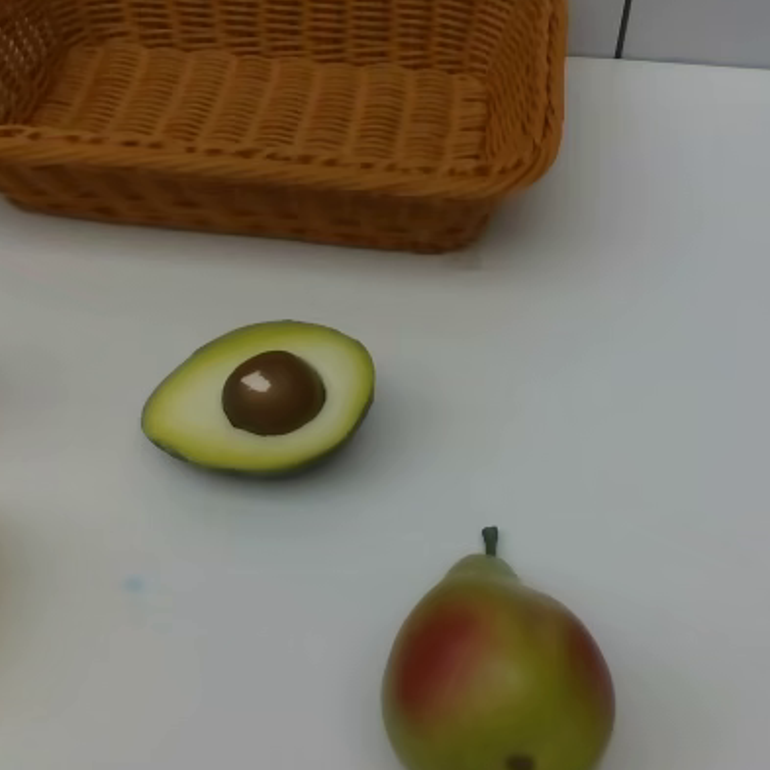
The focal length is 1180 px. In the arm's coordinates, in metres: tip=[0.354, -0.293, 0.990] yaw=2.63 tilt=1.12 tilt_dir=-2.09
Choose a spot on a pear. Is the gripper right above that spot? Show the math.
Pear: pixel (496, 688)
Where the gripper would land: below the picture
Offset right in the picture ≈ 0.040 m
Offset up in the picture ≈ 0.104 m
Picture right, in the arm's axes = (cos(yaw), sin(yaw)) = (cos(2.63), sin(2.63)) = (-0.872, 0.490)
Picture up, in the arm's axes = (-sin(yaw), cos(yaw)) = (-0.490, -0.872)
Move = offset right × picture right + offset up × picture up = 0.040 × (-0.872, 0.490) + 0.104 × (-0.490, -0.872) = (-0.086, -0.071) m
Goal = tip + move = (0.354, -0.293) + (-0.086, -0.071) = (0.268, -0.364) m
Distance to move = √((-0.086)² + (-0.071)²) = 0.112 m
Lined up (within 0.02 m)? 0.112 ≥ 0.02, so no
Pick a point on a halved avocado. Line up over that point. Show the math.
Halved avocado: pixel (259, 398)
Where the gripper would land: below the picture
Offset right in the picture ≈ -0.038 m
Offset up in the picture ≈ 0.232 m
Picture right, in the arm's axes = (cos(yaw), sin(yaw)) = (cos(2.63), sin(2.63)) = (-0.872, 0.490)
Picture up, in the arm's axes = (-sin(yaw), cos(yaw)) = (-0.490, -0.872)
Move = offset right × picture right + offset up × picture up = -0.038 × (-0.872, 0.490) + 0.232 × (-0.490, -0.872) = (-0.081, -0.221) m
Goal = tip + move = (0.354, -0.293) + (-0.081, -0.221) = (0.273, -0.514) m
Distance to move = √((-0.081)² + (-0.221)²) = 0.235 m
Lined up already (within 0.02 m)? 0.235 ≥ 0.02, so no
